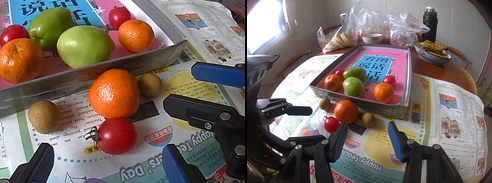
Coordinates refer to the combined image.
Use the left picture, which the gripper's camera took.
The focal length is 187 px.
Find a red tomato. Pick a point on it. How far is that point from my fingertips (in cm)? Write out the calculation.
Where the fingertips would meet: pixel (109, 145), depth ~ 13.1 cm
Red tomato: pixel (116, 135), depth ~ 13.3 cm
Forward = object depth - fingertip depth = 13.3 - 13.1 = 0.2 cm
Right of the fingertips ~ 0.5 cm
Down from the fingertips ~ -0.7 cm
Straight-line distance = sqrt(forward**2 + right**2 + down**2) = sqrt(0.2**2 + 0.5**2 + (-0.7)**2) = 0.9 cm
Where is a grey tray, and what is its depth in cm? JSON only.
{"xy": [65, 84], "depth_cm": 14.9}
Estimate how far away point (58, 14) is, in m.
0.167
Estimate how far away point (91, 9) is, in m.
0.241
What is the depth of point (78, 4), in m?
0.246
